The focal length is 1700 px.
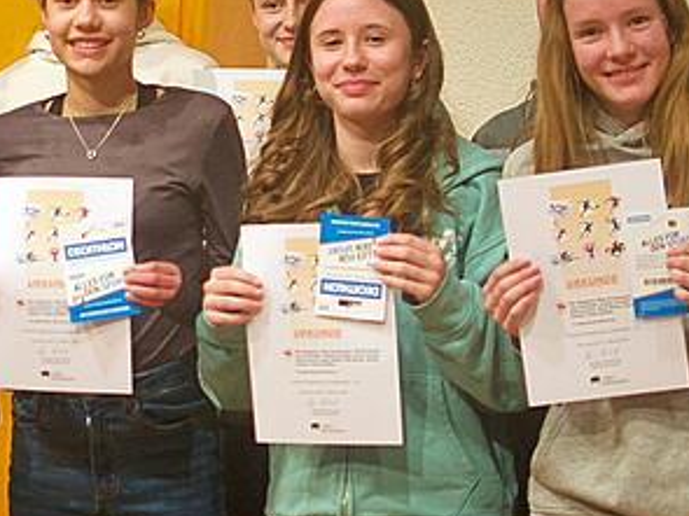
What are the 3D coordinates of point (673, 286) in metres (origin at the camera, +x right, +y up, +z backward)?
(0.51, -0.04, -2.71)

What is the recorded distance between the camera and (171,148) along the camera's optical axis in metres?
3.06

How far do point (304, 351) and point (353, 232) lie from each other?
0.22 meters

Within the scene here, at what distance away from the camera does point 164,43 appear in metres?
3.65

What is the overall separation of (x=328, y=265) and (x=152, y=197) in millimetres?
397

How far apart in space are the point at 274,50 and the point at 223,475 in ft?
3.21

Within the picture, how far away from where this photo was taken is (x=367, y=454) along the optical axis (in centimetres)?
284

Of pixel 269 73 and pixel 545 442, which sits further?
pixel 269 73

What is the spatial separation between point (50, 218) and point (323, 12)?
0.59m

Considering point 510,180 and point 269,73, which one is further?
point 269,73

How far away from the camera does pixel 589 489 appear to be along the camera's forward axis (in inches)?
107

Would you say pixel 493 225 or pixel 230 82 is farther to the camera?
pixel 230 82

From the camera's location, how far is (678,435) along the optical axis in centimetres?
272

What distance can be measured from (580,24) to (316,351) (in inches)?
27.2

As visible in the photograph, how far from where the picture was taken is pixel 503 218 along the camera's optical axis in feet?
9.26

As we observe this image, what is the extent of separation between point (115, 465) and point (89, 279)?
34 centimetres

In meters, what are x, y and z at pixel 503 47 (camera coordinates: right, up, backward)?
(0.38, 0.50, -4.13)

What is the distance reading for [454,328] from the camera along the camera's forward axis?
278cm

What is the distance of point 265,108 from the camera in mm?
3444

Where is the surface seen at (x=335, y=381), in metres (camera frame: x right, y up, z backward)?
(-0.02, -0.20, -2.81)

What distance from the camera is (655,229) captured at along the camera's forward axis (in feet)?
8.97
